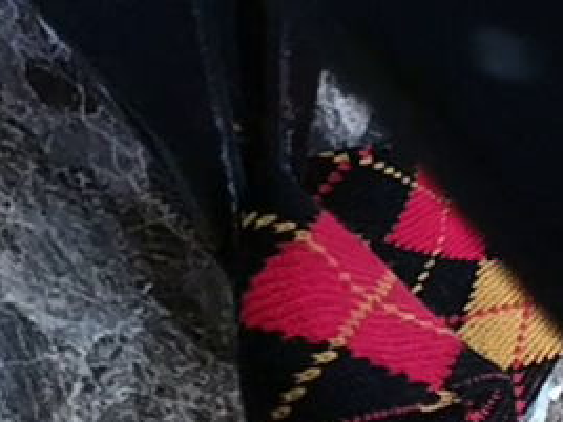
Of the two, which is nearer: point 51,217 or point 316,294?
point 316,294

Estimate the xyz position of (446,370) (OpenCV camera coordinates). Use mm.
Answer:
(27, 26, 113)

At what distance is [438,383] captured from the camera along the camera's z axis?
0.111m

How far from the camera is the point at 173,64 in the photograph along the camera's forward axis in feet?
0.307

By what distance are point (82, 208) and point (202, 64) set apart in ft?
0.238

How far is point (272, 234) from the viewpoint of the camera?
114 millimetres

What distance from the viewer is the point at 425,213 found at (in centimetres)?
18.2

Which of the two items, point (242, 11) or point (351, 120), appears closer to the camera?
point (242, 11)

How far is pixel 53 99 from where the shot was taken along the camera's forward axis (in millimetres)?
161

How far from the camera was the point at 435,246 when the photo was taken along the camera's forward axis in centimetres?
18.2

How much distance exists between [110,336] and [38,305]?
0.67 inches

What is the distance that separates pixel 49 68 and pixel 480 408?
4.75 inches

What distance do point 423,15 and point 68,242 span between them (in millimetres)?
140

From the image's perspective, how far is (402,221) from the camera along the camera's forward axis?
178 mm

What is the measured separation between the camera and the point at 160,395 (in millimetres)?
154

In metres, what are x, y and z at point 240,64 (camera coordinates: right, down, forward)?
(-0.006, -0.022, 0.105)

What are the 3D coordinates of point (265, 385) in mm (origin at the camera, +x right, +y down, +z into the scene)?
(-2, 26, 105)

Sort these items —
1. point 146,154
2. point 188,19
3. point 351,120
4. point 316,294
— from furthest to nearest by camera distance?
1. point 351,120
2. point 146,154
3. point 316,294
4. point 188,19

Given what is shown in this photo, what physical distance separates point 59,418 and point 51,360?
0.042ft

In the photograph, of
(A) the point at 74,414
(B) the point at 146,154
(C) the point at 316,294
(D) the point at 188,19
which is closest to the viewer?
(D) the point at 188,19

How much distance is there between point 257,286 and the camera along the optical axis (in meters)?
0.111

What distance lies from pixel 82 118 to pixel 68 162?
0.011 meters
